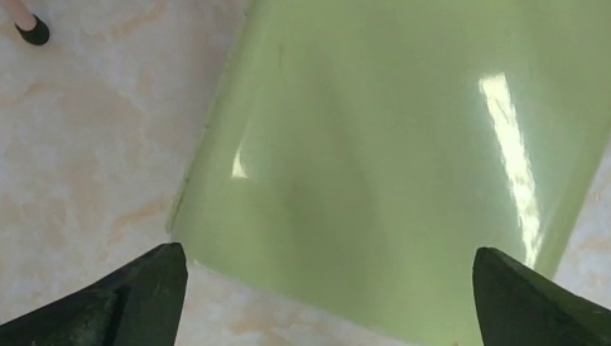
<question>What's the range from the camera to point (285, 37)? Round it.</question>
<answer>Roughly 21 cm.</answer>
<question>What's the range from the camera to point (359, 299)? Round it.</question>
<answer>21 cm or so.</answer>
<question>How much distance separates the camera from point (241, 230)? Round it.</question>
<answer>The camera is 21 cm from point (241, 230).</answer>
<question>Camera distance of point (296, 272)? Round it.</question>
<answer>Its depth is about 21 cm.</answer>
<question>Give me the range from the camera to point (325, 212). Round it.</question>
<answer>Somewhere near 21 cm.</answer>
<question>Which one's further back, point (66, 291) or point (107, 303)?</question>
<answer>That's point (66, 291).</answer>
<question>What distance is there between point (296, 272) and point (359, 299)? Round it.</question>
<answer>Looks like 3 cm.</answer>
